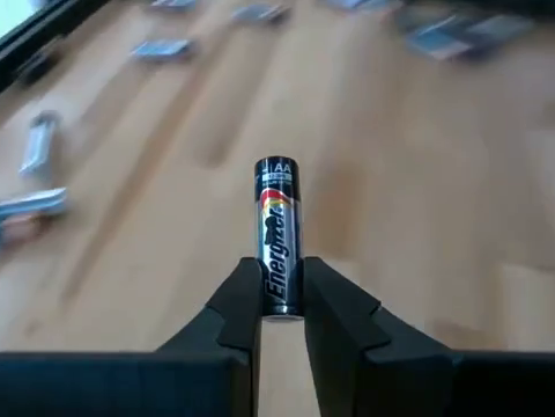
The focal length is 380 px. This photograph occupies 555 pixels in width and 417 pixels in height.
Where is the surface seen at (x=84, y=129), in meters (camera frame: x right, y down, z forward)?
(-0.136, -0.056, 0.255)

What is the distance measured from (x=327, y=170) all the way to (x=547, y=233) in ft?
0.470

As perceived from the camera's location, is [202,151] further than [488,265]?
Yes

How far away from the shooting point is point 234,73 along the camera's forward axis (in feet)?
1.035

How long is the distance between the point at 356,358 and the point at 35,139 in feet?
0.843

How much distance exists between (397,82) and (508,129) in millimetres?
95

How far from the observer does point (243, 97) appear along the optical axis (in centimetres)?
29.7

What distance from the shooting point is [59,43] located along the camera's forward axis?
1.018ft

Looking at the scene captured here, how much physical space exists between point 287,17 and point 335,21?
5.1cm

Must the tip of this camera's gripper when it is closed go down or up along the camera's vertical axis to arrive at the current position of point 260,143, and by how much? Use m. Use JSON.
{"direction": "up", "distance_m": 0.066}

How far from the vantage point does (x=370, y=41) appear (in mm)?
374

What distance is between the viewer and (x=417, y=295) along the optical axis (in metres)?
0.209

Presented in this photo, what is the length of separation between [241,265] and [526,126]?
0.313 meters

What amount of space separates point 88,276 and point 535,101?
379 mm

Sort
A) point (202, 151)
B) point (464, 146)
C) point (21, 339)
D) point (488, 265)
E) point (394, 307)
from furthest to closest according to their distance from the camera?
point (464, 146) → point (202, 151) → point (488, 265) → point (394, 307) → point (21, 339)

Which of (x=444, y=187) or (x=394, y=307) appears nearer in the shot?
(x=394, y=307)

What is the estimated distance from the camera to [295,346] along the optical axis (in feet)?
0.599

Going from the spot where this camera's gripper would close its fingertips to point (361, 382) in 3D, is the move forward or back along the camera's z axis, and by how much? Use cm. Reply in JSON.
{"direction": "back", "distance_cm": 4.7}

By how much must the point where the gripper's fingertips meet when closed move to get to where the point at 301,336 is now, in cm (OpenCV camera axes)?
(0.9, 4.3, 7.7)

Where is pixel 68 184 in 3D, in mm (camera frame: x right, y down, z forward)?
(-130, -15, 224)

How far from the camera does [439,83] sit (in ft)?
1.117

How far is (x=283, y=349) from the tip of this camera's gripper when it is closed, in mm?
86

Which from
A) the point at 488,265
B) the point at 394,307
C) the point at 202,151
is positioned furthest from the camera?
the point at 202,151

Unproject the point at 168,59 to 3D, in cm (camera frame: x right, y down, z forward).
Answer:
(-9.4, -12.8, 31.6)

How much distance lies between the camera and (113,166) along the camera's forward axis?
238 millimetres

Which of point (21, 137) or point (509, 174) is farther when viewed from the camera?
point (509, 174)

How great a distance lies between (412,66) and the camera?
1.159 ft
